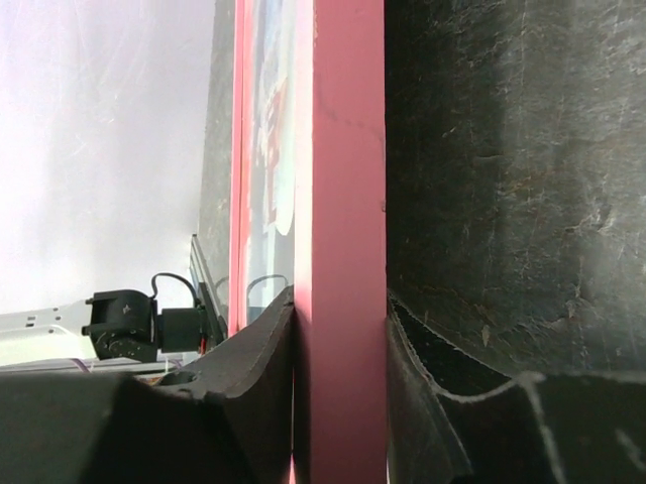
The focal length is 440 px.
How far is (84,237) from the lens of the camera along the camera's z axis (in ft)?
2.733

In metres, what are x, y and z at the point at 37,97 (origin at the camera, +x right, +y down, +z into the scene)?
(-0.472, -0.240, 0.739)

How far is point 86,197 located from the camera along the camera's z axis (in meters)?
0.812

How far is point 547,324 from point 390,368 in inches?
1.95

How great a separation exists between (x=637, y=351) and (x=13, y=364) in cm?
64.9

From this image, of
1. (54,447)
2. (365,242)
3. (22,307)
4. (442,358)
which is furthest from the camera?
(22,307)

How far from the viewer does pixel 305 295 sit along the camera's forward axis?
105 millimetres

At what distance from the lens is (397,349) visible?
92 mm

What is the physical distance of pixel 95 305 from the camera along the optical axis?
0.573 metres

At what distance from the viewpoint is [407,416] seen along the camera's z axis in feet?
0.274

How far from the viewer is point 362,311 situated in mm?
101

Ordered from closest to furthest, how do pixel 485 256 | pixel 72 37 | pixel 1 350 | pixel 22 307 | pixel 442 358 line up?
pixel 442 358, pixel 485 256, pixel 1 350, pixel 72 37, pixel 22 307

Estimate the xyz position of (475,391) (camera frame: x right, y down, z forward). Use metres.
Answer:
(0.022, 0.022, 0.062)

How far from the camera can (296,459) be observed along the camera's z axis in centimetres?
11.2

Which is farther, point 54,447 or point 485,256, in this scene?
point 485,256

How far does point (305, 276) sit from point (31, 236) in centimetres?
86.7

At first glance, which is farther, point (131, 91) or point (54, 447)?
point (131, 91)

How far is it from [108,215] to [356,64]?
2.754ft

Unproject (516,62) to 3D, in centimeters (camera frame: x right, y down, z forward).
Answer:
(5.9, -5.5, 13.1)

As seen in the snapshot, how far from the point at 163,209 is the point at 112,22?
0.331 meters

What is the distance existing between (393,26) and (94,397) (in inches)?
8.08

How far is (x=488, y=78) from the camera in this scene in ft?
0.466

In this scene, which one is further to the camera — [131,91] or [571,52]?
[131,91]
